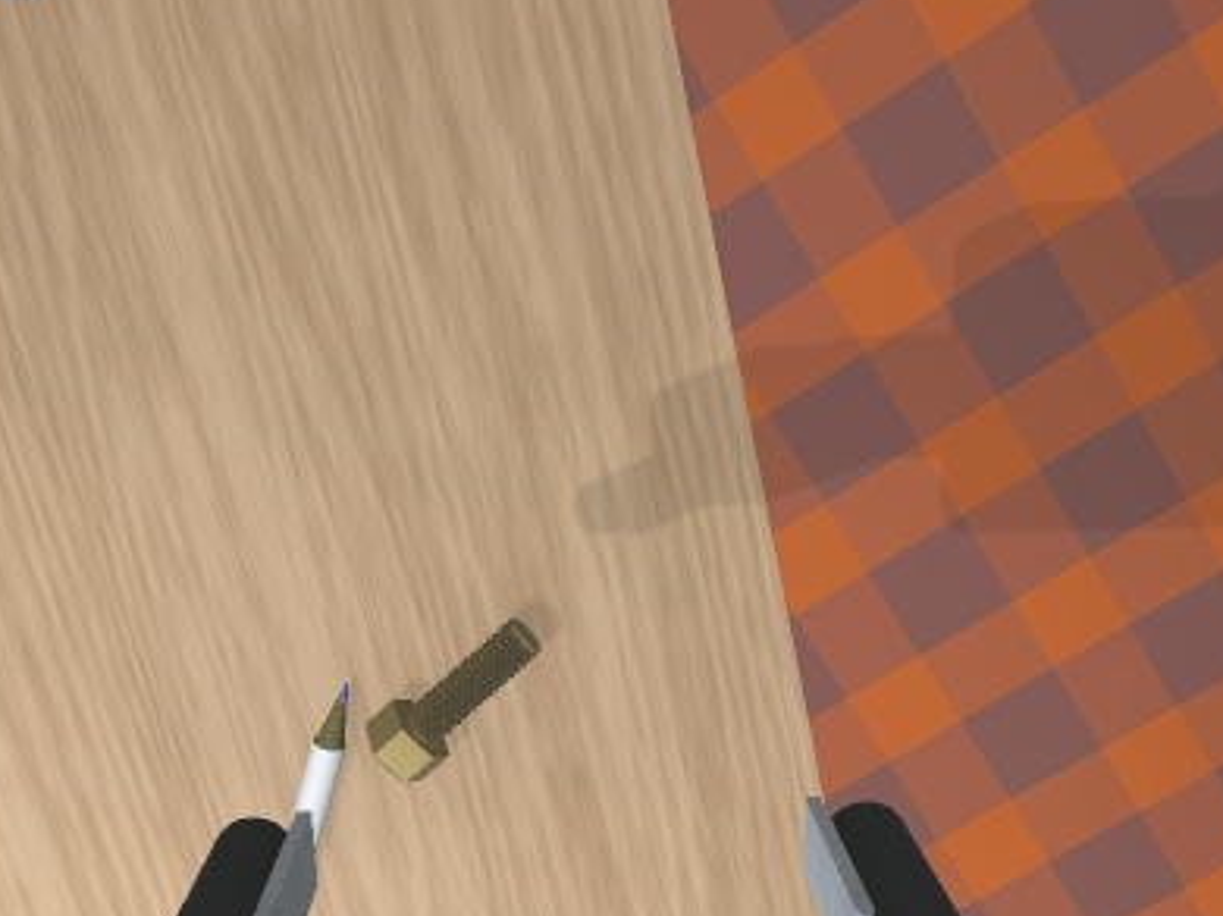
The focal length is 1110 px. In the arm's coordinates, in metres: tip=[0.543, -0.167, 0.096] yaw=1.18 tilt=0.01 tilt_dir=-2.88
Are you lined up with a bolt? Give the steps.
Bolt: pixel (424, 719)
Spot straight below the gripper: (554, 603)
Offset right in the picture ≈ -0.028 m
Offset up in the picture ≈ -0.021 m
Picture right, in the arm's axes = (cos(yaw), sin(yaw)) = (cos(1.18), sin(1.18)) = (0.381, 0.925)
Picture up, in the arm's axes = (-sin(yaw), cos(yaw)) = (-0.925, 0.381)
Move = offset right · picture right + offset up · picture up = -0.028 · (0.381, 0.925) + (-0.021) · (-0.925, 0.381) = (0.009, -0.034) m
Goal = tip + move = (0.543, -0.167) + (0.009, -0.034) = (0.552, -0.201) m
Length of the move = √(0.009² + (-0.034)²) = 0.035 m
Lined up (within 0.02 m)? 0.035 ≥ 0.02, so no
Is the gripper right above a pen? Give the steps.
Pen: pixel (318, 798)
Spot straight below the gripper: (554, 603)
Offset right in the picture ≈ -0.053 m
Offset up in the picture ≈ -0.041 m
Picture right, in the arm's axes = (cos(yaw), sin(yaw)) = (cos(1.18), sin(1.18)) = (0.381, 0.925)
Picture up, in the arm's axes = (-sin(yaw), cos(yaw)) = (-0.925, 0.381)
Move = offset right · picture right + offset up · picture up = -0.053 · (0.381, 0.925) + (-0.041) · (-0.925, 0.381) = (0.018, -0.065) m
Goal = tip + move = (0.543, -0.167) + (0.018, -0.065) = (0.561, -0.232) m
Length of the move = √(0.018² + (-0.065)²) = 0.067 m
Lined up (within 0.02 m)? 0.067 ≥ 0.02, so no
